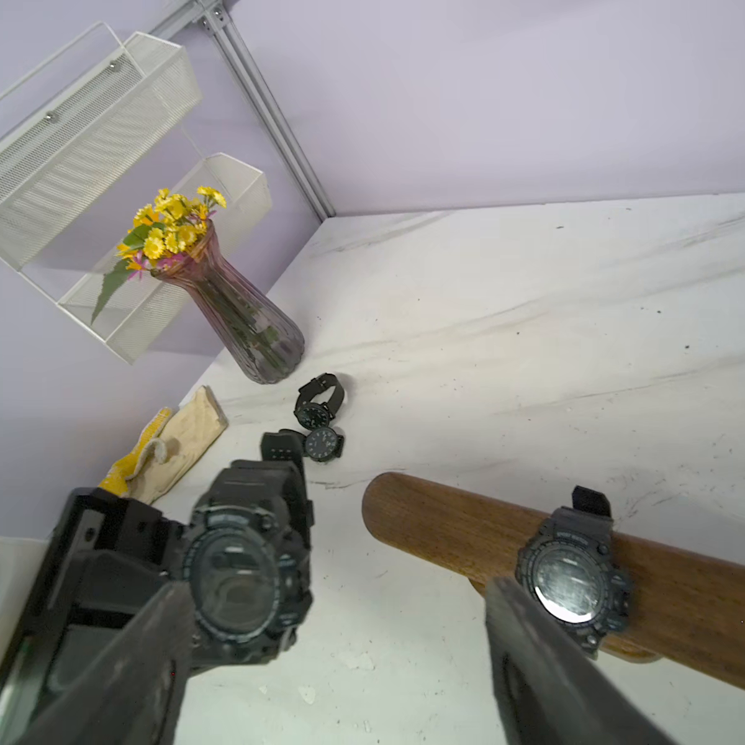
Pulling the black watch near 242,575 toward the side edge of the photo it's closest to: left or right?
(A) right
(B) left
(B)
If this photo were printed as a transparency, would the black watch near 242,575 appear on the right or left when viewed face-up?
(A) right
(B) left
(B)
